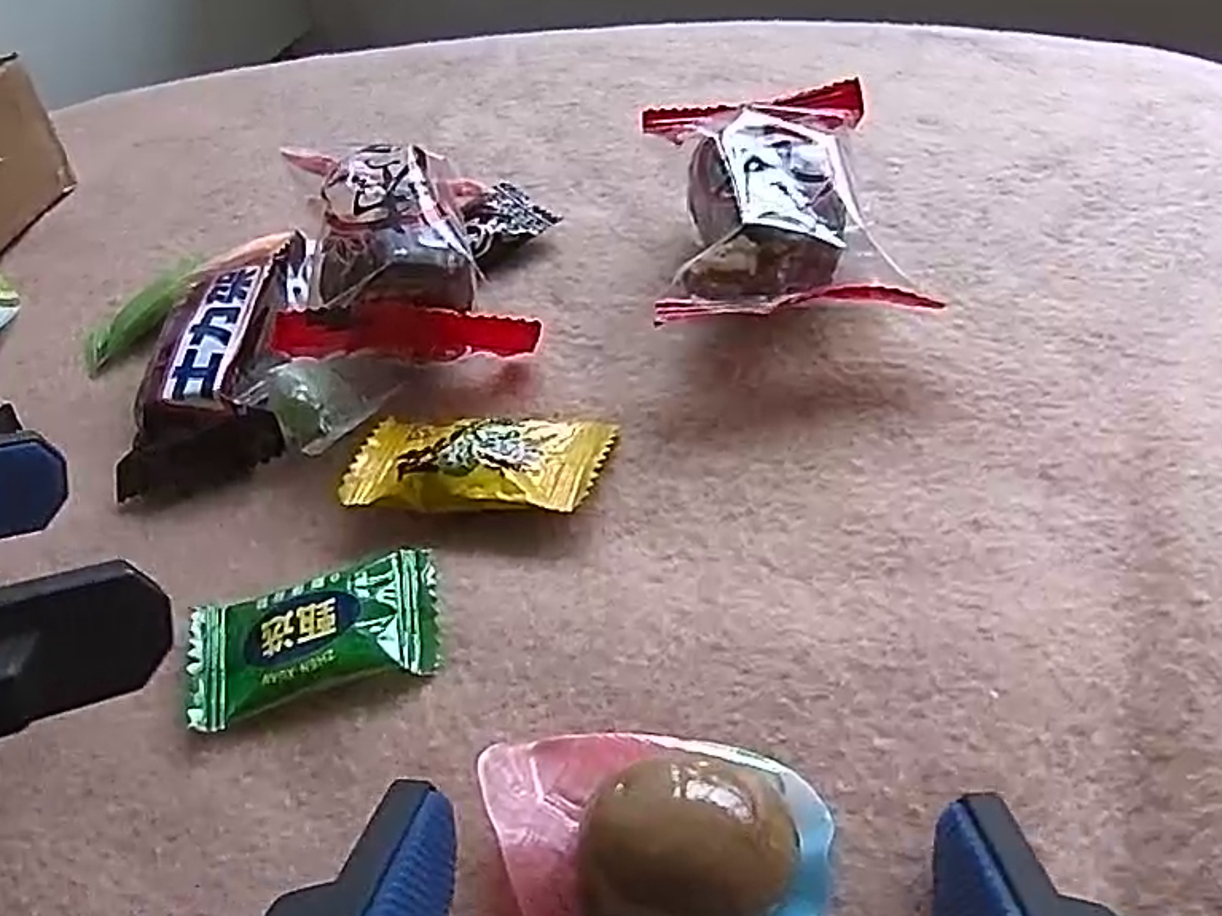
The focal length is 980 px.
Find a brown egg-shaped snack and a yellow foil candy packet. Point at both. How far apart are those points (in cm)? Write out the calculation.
Brown egg-shaped snack: at (692, 846), depth ~ 11.3 cm
Yellow foil candy packet: at (435, 465), depth ~ 17.1 cm
Gap in the image plane ~ 6.8 cm
Depth gap = 17.1 - 11.3 = 5.8 cm
Straight-line distance = sqrt(gap in the image plane**2 + depth gap**2) = sqrt(6.8**2 + 5.8**2) = 8.9 cm
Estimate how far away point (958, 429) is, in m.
0.175
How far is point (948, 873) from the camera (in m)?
0.110
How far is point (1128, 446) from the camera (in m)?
0.166
